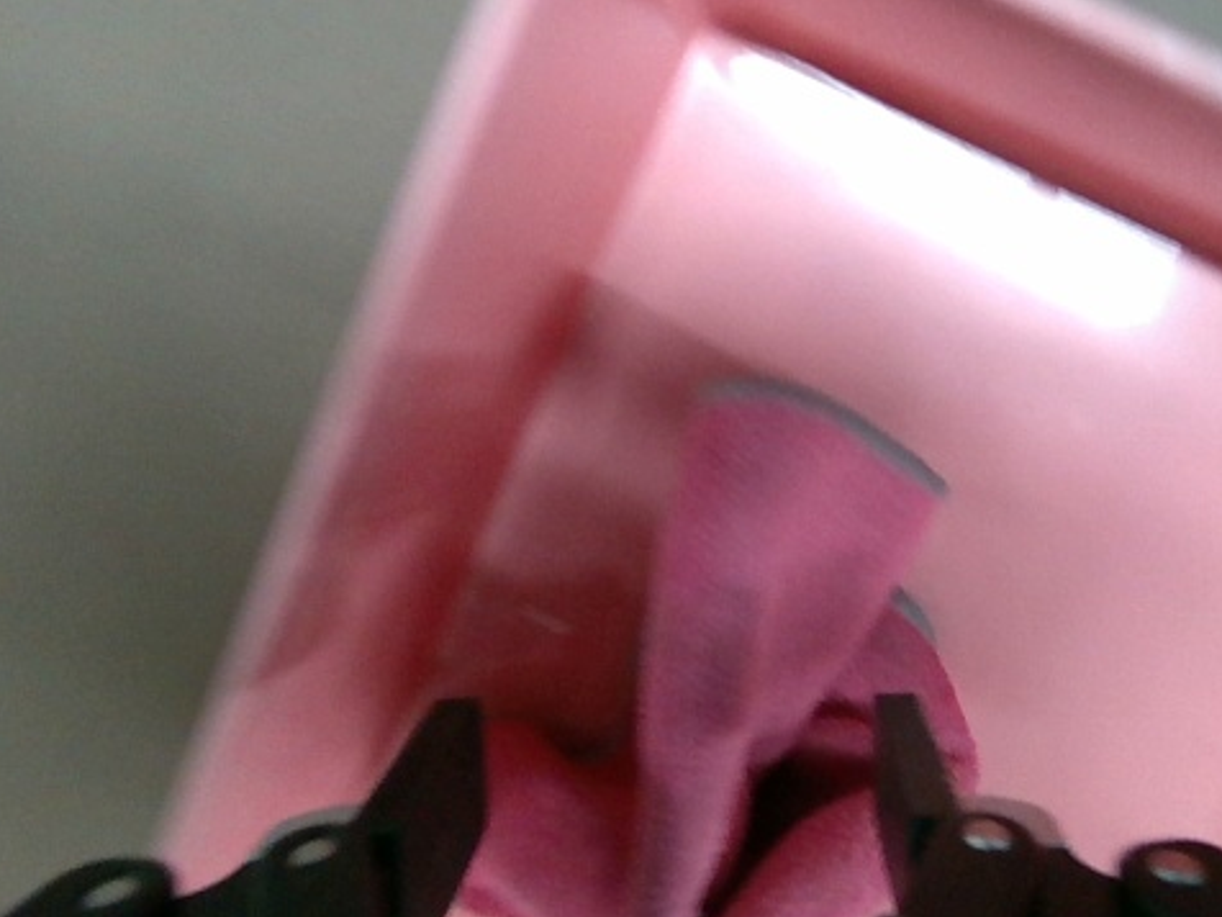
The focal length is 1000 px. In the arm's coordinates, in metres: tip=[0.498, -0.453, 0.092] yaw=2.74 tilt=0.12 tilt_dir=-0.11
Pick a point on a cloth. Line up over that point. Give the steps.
Cloth: pixel (766, 651)
Going straight down, the gripper lands at: (691, 699)
Offset right in the picture ≈ 0.013 m
Offset up in the picture ≈ 0.005 m
Picture right, in the arm's axes = (cos(yaw), sin(yaw)) = (cos(2.74), sin(2.74)) = (-0.920, 0.391)
Picture up, in the arm's axes = (-sin(yaw), cos(yaw)) = (-0.391, -0.920)
Move = offset right · picture right + offset up · picture up = 0.013 · (-0.920, 0.391) + 0.005 · (-0.391, -0.920) = (-0.014, 0.000) m
New position = tip + move = (0.498, -0.453) + (-0.014, 0.000) = (0.484, -0.453) m
Distance to move = √((-0.014)² + 0.000²) = 0.014 m
Lined up before the move (within 0.02 m)? 0.014 < 0.02, so yes
